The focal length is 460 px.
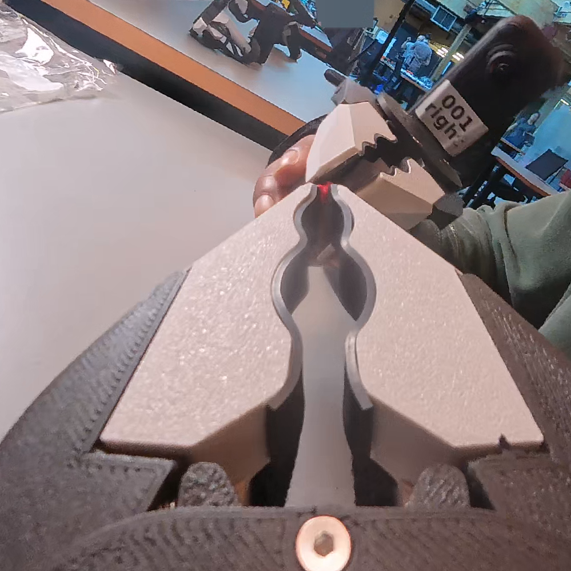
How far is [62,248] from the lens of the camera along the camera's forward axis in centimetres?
32.5

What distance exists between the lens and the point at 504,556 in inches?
2.02

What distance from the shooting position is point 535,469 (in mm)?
62

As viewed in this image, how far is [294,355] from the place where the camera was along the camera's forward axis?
80 millimetres

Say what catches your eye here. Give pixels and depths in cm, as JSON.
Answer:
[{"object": "small red pin", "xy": [323, 190], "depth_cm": 12.8}]

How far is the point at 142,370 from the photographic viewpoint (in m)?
0.080

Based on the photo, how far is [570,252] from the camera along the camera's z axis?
14.60 inches

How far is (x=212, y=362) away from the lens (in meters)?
0.080

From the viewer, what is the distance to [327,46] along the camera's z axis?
268.4 centimetres

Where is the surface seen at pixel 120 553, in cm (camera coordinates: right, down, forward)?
(-1.7, 2.8, 5.5)
